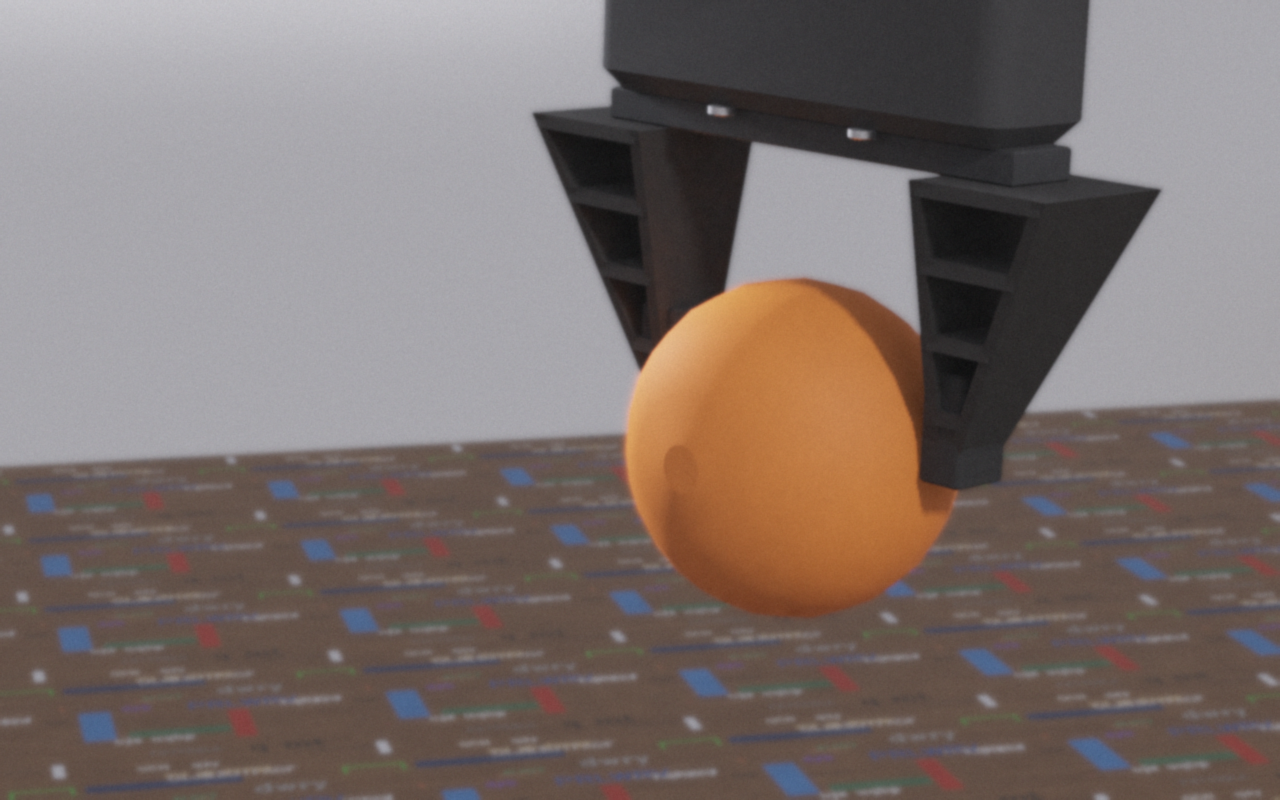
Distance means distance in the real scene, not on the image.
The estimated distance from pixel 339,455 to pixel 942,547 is 1.04 metres.
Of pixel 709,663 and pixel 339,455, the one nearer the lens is pixel 709,663.
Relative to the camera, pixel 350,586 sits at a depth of 4.07 metres.
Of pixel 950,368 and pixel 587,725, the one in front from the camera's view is pixel 950,368.
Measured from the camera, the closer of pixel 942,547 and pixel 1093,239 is pixel 1093,239.
